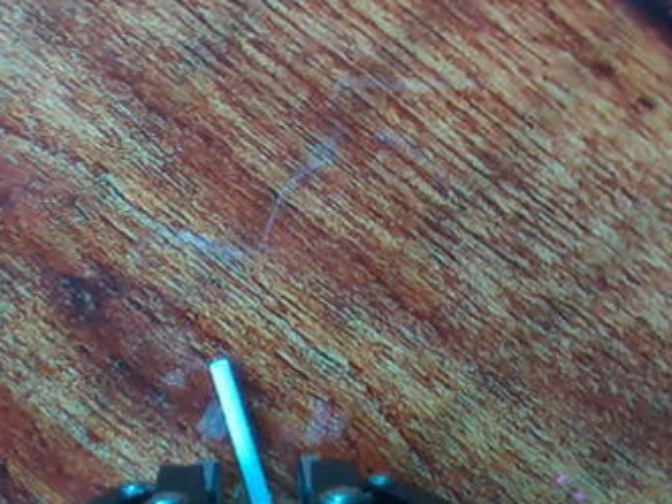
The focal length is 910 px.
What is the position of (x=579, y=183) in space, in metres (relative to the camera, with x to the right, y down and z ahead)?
(0.066, -0.019, 0.253)

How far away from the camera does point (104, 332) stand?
262 mm

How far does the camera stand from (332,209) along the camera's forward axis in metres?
0.255

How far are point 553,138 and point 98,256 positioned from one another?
0.131 m

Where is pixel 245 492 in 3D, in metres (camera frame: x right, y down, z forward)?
(-0.026, 0.070, 0.267)

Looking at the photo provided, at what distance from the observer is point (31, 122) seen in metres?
0.253

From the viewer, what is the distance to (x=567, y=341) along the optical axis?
0.853ft

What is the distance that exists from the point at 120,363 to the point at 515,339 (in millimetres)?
113

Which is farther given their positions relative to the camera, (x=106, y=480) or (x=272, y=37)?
(x=106, y=480)

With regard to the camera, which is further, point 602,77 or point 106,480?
point 106,480

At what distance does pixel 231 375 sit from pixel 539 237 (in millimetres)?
94

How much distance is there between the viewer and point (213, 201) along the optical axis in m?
0.256

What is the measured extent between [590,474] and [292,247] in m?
0.105

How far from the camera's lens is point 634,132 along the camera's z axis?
0.251m

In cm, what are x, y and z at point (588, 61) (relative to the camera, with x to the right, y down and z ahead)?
(6.7, -5.1, 24.8)

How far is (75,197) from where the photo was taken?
0.256 metres

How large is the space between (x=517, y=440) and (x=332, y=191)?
0.088 meters

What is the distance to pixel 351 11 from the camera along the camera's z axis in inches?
9.72

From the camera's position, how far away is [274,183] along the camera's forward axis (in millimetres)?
254
